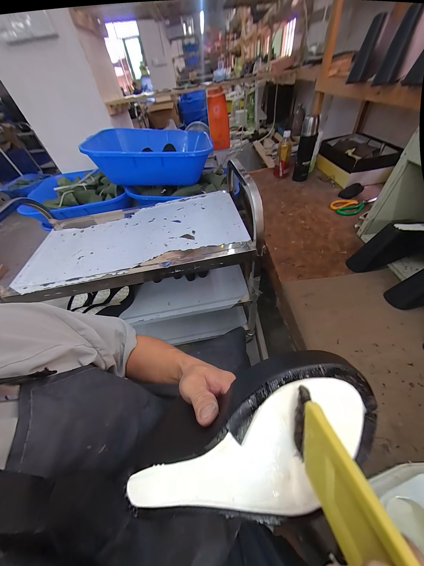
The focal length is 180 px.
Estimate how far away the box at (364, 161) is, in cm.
85.2
